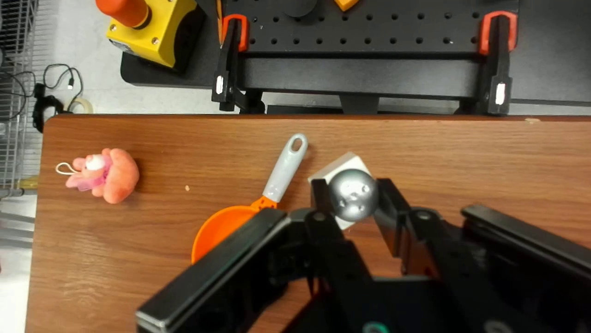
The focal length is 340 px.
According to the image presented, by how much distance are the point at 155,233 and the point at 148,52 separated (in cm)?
19.3

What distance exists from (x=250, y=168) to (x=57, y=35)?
138.7 centimetres

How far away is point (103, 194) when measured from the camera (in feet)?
1.085

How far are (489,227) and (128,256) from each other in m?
0.349

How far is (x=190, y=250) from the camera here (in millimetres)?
342

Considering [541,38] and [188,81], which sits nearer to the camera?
[541,38]

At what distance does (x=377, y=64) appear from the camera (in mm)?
361

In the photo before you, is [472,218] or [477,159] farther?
[477,159]

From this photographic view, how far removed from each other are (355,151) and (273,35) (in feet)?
0.544

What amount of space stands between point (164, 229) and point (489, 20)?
381 millimetres

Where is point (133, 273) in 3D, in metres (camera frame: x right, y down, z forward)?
(-0.168, 0.111, 0.354)

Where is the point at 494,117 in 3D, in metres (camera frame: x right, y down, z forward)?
(0.174, -0.043, 0.296)

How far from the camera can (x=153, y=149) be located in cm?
35.9

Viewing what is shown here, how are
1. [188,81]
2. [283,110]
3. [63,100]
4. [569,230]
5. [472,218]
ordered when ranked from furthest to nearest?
[63,100] > [283,110] > [188,81] > [569,230] > [472,218]

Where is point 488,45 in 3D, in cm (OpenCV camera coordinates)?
(18.3, -11.4, 31.9)

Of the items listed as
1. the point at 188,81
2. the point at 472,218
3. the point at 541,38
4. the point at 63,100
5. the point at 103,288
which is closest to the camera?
the point at 472,218

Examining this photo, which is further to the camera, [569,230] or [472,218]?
[569,230]

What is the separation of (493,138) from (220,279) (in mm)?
281

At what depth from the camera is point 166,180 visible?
0.353m

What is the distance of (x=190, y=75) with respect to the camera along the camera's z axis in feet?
1.343

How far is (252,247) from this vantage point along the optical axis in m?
0.106

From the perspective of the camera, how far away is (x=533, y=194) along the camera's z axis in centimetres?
28.2

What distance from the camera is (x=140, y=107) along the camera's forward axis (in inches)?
47.54
